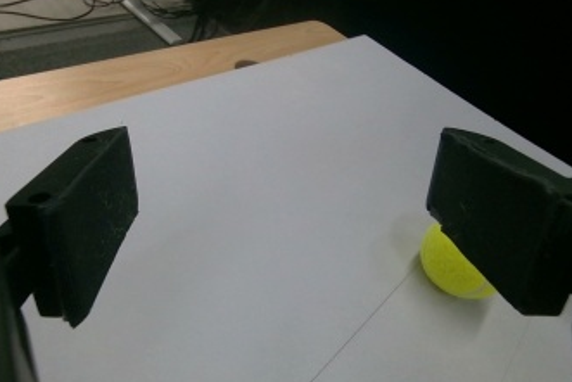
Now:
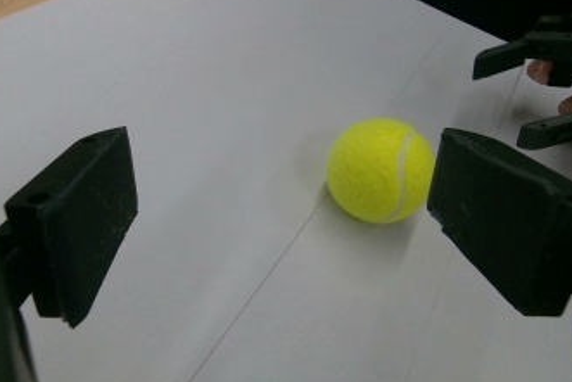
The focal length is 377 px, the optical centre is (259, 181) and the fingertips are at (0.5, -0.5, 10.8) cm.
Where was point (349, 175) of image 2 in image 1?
[446, 253]
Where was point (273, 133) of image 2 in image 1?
[375, 209]
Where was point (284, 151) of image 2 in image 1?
[383, 224]
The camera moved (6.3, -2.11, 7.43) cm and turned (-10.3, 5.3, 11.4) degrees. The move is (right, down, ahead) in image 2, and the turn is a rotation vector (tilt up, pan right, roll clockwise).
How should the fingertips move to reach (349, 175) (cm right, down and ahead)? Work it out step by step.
Match in image 1: (446, 253)
Lens distortion: small
Corrected for the turn = (446, 253) rotated by (10.3, -5.3, -11.4) degrees = (406, 150)
Disparity in x = 406 − 349 = 57 px
Pixels from centre = 406 − 259 = 147 px
Depth = (focal length × move right − pixels from centre × move ahead) / disparity = (377 × 6.3 − 147 × 7.43) / 57 = (2375.1 − 1092.21) / 57 = 1282.89 / 57 = 22.5 cm
Right of the camera = (x − centre x) × depth / focal length = (349 − 259) × 22.5 / 377 = 5.4 cm
Down from the camera = (y − centre y) × depth / focal length = (175 − 181) × 22.5 / 377 = -0.4 cm
From the fingertips = (right, down, depth) − fingertips = (5.4, -0.4, 22.5) − (0.5, -0.5, 10.8) = (4.9, 0.1, 11.7) cm
Between the fingers? no
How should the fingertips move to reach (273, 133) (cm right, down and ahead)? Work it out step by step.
Match in image 1: (375, 209)
Lens distortion: small
Corrected for the turn = (375, 209) rotated by (10.3, -5.3, -11.4) degrees = (335, 122)
Disparity in x = 335 − 273 = 62 px
Pixels from centre = 335 − 259 = 76 px
Depth = (focal length × move right − pixels from centre × move ahead) / disparity = (377 × 6.3 − 76 × 7.43) / 62 = (2375.1 − 564.68) / 62 = 1810.42 / 62 = 29.2 cm
Right of the camera = (x − centre x) × depth / focal length = (273 − 259) × 29.2 / 377 = 1.1 cm
Down from the camera = (y − centre y) × depth / focal length = (133 − 181) × 29.2 / 377 = -3.7 cm
From the fingertips = (right, down, depth) − fingertips = (1.1, -3.7, 29.2) − (0.5, -0.5, 10.8) = (0.6, -3.2, 18.4) cm
Between the fingers? no
